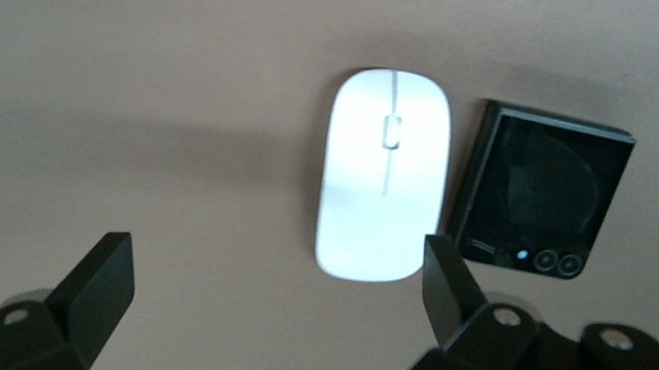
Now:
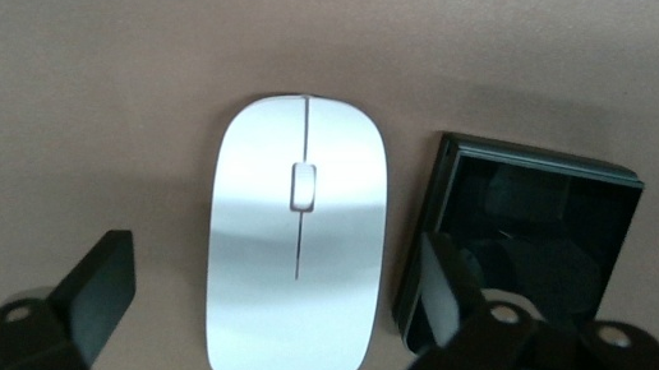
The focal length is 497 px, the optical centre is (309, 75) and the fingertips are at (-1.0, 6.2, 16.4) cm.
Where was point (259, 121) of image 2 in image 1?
[361, 87]
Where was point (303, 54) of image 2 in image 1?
[391, 40]
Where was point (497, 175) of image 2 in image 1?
[528, 130]
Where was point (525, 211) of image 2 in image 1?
[547, 155]
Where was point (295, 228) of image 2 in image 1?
[384, 161]
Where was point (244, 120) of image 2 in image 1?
[351, 85]
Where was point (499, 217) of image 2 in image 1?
[528, 159]
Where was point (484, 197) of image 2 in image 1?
[518, 145]
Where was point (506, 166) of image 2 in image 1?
[534, 124]
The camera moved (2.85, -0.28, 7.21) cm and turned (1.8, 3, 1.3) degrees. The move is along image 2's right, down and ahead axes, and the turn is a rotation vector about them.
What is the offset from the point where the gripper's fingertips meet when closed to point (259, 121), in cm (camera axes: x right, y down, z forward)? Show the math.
Match in image 1: (361, 87)
Lens distortion: small
With the camera's turn undone = (361, 87) rotated by (-1.8, -3, -1.3) degrees = (335, 102)
Disparity in x = 335 − 259 = 76 px
Pixels from centre = 335 − 309 = 26 px
Depth = (focal length × move right − pixels from centre × move ahead) / disparity = (497 × 2.85 − 26 × 7.21) / 76 = (1416.45 − 187.46) / 76 = 1228.99 / 76 = 16.2 cm
Right of the camera = (x − centre x) × depth / focal length = (259 − 309) × 16.2 / 497 = -1.6 cm
Down from the camera = (y − centre y) × depth / focal length = (121 − 75) × 16.2 / 497 = 1.5 cm
Offset = (right, down, depth) − fingertips = (-1.6, 1.5, 16.2) − (-1.0, 6.2, 16.4) = (-0.6, -4.7, -0.2) cm
Between the fingers? no
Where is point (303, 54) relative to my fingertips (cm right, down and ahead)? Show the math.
Match in image 1: (391, 40)
Lens distortion: small
With the camera's turn undone = (391, 40) rotated by (-1.8, -3, -1.3) degrees = (364, 54)
Disparity in x = 364 − 303 = 61 px
Pixels from centre = 364 − 309 = 55 px
Depth = (focal length × move right − pixels from centre × move ahead) / disparity = (497 × 2.85 − 55 × 7.21) / 61 = (1416.45 − 396.55) / 61 = 1019.9 / 61 = 16.7 cm
Right of the camera = (x − centre x) × depth / focal length = (303 − 309) × 16.7 / 497 = -0.2 cm
Down from the camera = (y − centre y) × depth / focal length = (54 − 75) × 16.7 / 497 = -0.7 cm
Offset = (right, down, depth) − fingertips = (-0.2, -0.7, 16.7) − (-1.0, 6.2, 16.4) = (0.8, -6.9, 0.3) cm
Between the fingers? no
